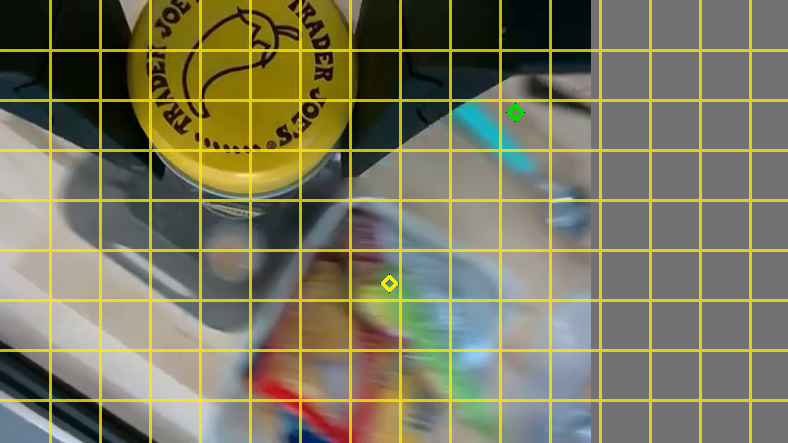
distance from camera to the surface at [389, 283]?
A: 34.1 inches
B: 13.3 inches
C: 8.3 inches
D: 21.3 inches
C
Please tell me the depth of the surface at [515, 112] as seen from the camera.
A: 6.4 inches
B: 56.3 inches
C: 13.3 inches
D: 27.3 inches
C
